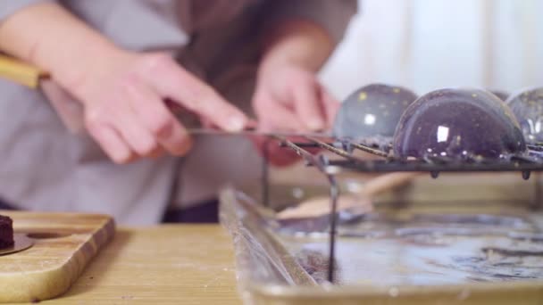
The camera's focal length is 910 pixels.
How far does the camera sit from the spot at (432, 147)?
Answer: approximately 53.4 cm
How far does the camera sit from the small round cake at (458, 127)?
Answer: approximately 52.9 cm
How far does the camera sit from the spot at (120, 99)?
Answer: approximately 76.5 cm
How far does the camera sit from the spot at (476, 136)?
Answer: approximately 52.5 cm
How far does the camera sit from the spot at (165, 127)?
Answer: approximately 74.1 cm
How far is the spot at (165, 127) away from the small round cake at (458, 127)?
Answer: approximately 28.9 cm
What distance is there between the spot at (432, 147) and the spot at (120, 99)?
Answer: approximately 32.4 cm
